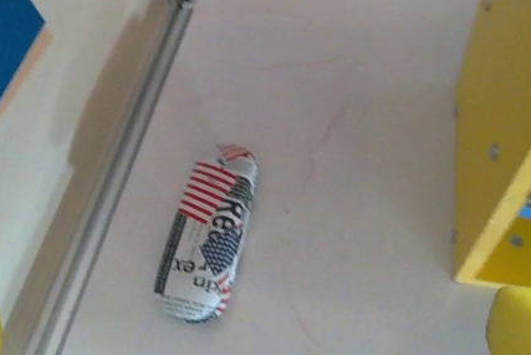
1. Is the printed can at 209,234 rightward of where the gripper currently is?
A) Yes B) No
B
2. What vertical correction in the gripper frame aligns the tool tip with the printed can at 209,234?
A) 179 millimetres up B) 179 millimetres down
B
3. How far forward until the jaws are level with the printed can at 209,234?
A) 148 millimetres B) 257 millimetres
B
